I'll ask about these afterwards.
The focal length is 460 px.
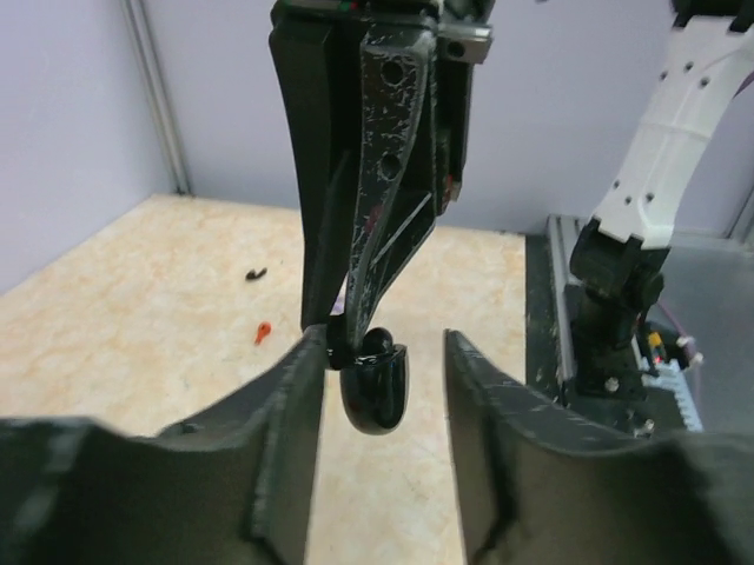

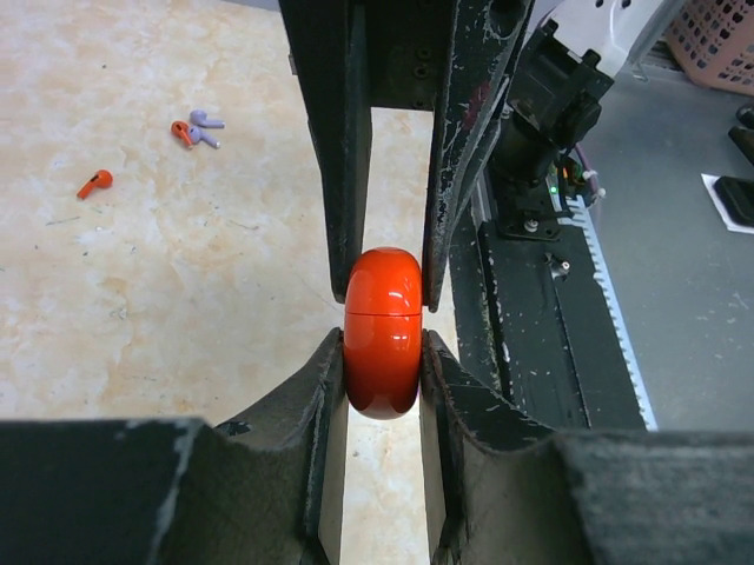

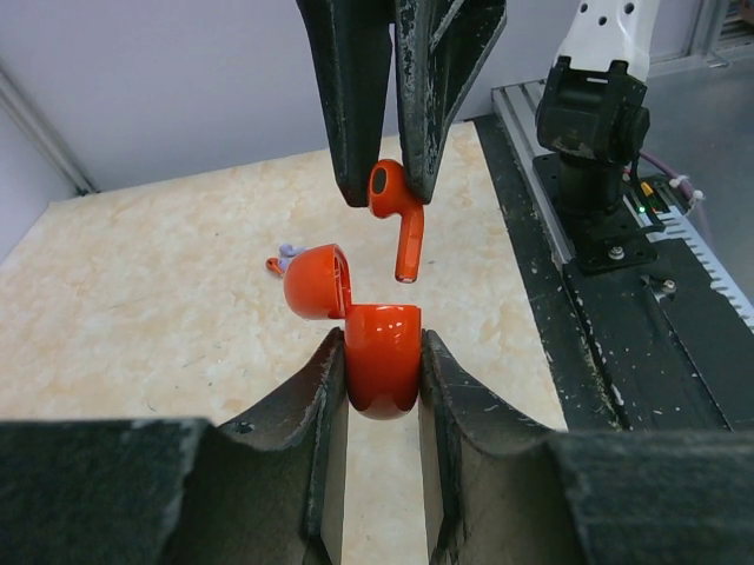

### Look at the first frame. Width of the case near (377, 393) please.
About 3cm.

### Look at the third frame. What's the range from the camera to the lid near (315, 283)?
It's 12cm away.

